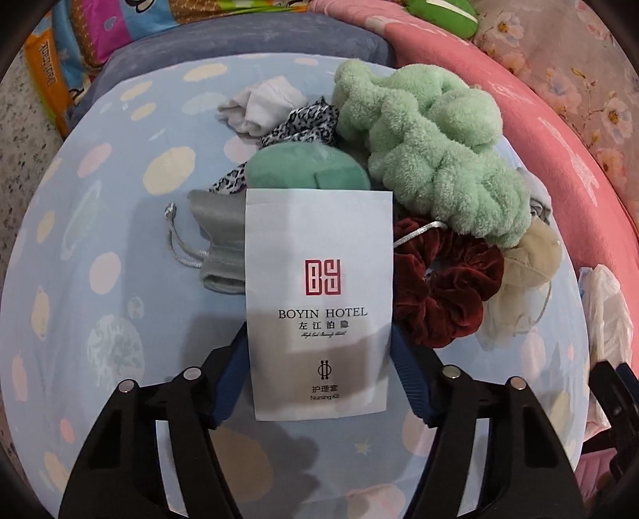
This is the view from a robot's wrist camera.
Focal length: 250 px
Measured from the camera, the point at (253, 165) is 4.8 inches away.
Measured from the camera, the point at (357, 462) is 3.8 inches away.
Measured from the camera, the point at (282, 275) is 4.1 inches away.
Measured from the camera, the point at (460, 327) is 4.3 inches away.
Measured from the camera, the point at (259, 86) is 5.8 inches away.
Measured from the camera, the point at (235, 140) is 6.7 inches away.
